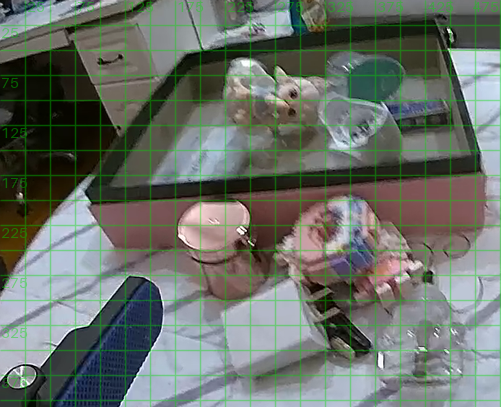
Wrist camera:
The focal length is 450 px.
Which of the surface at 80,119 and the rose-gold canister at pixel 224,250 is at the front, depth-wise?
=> the rose-gold canister at pixel 224,250
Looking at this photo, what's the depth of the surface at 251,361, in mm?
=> 228 millimetres
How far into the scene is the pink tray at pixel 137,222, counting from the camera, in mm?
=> 329 millimetres
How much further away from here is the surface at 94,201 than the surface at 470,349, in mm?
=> 123 millimetres
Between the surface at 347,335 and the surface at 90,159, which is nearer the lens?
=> the surface at 347,335
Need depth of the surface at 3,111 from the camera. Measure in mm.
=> 1710 millimetres
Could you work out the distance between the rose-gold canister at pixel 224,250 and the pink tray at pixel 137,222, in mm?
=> 101 millimetres
